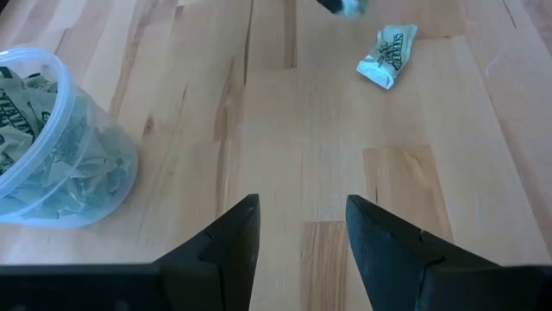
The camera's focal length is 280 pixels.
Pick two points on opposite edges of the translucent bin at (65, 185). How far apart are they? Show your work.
Actual span ≈ 9.9 cm
Opposite edges: (69, 72), (69, 227)
Span in the image = 227 − 72 = 155 px
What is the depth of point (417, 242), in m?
0.07
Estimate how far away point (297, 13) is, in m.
0.26
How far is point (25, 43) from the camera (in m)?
0.33
